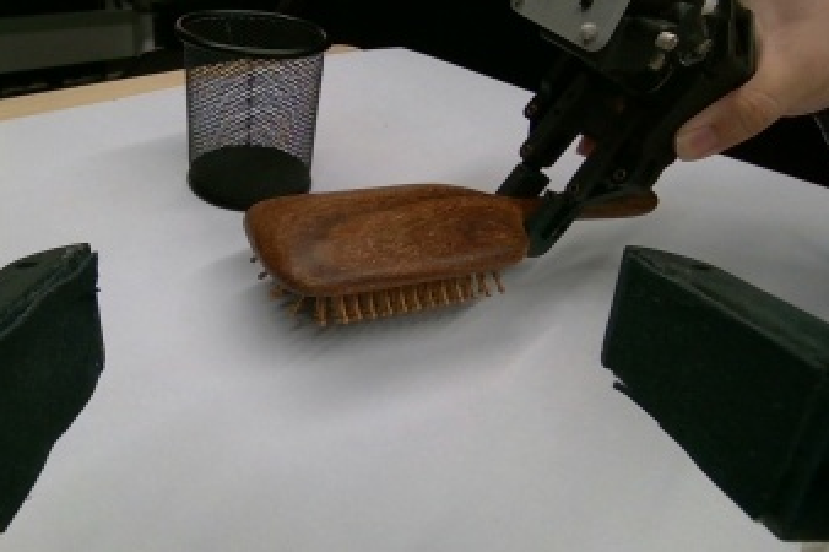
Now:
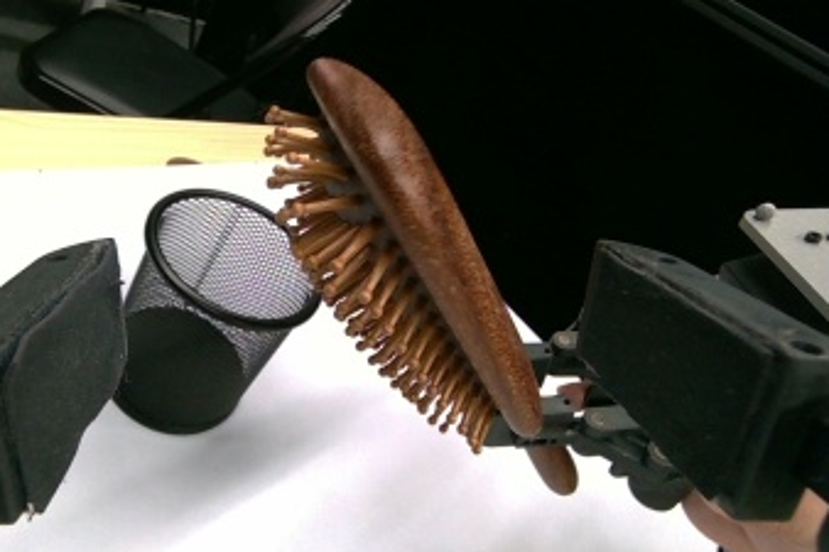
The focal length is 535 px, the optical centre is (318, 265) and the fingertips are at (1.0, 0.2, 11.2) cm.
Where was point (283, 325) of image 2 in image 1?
[312, 51]
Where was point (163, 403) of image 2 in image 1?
[241, 189]
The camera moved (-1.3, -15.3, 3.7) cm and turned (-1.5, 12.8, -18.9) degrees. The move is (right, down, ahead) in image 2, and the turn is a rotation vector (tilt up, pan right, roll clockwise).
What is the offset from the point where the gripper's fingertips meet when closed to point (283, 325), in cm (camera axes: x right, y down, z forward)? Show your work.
Match in image 1: (312, 51)
Lens distortion: small
Without the rotation = (312, 51) rotated by (1.5, -12.8, 18.9) degrees = (267, 22)
Disparity in y = 22 - 325 = -303 px
Pixels from centre = 22 - 265 = -243 px
Depth = (focal length * move down - pixels from centre * move ahead) / disparity = (535 * (-15.3) - (-243) * 3.7) / (-303) = (-8185.5 - (-899.1)) / (-303) = -7286.4 / (-303) = 24.0 cm
Right of the camera = (x - centre x) * depth / focal length = (283 - 318) * 24.0 / 535 = -1.6 cm
Down from the camera = (y - centre y) * depth / focal length = (325 - 265) * 24.0 / 535 = 2.7 cm
Offset = (right, down, depth) - fingertips = (-1.6, 2.7, 24.0) - (1.0, 0.2, 11.2) = (-2.6, 2.5, 12.8) cm
Between the fingers? no
